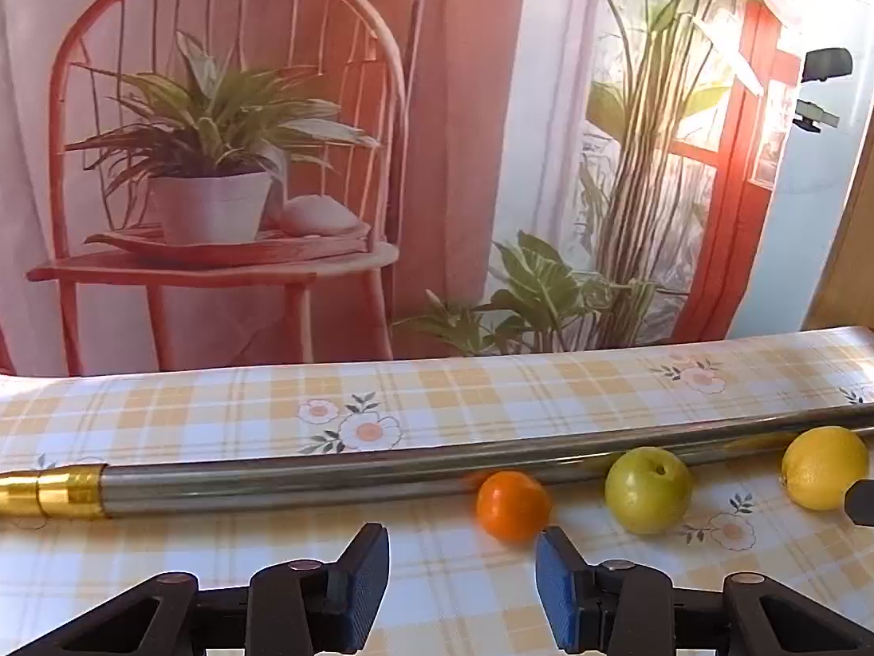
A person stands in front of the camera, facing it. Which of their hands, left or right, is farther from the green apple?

Right

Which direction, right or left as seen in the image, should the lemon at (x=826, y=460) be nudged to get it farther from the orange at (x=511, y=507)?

Right

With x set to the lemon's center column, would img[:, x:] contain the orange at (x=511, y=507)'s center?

No

